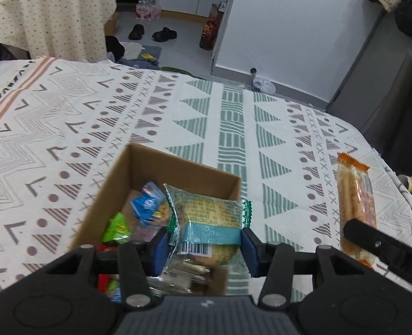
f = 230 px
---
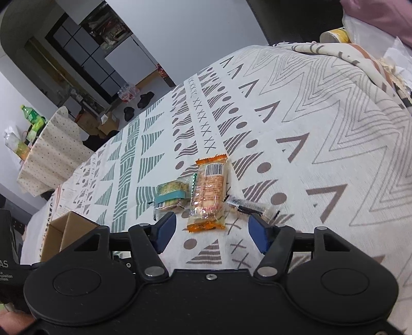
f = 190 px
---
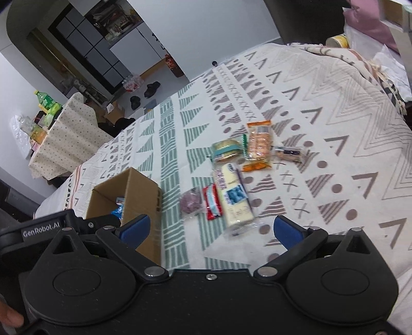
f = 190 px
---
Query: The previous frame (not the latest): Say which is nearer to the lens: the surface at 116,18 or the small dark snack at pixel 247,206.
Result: the small dark snack at pixel 247,206
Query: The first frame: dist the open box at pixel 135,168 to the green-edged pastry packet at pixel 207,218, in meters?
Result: 0.200 m
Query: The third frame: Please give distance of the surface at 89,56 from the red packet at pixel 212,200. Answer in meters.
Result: 3.463 m
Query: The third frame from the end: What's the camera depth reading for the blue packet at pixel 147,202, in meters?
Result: 0.300 m
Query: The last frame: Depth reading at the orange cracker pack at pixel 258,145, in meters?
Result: 0.326 m
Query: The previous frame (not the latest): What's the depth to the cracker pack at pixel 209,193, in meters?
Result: 0.232 m
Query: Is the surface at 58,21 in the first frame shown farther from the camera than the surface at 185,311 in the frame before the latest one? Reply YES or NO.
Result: YES
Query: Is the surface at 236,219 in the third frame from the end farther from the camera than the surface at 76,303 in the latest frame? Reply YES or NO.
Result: YES
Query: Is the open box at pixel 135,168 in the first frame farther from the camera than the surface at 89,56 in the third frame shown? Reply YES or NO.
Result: NO
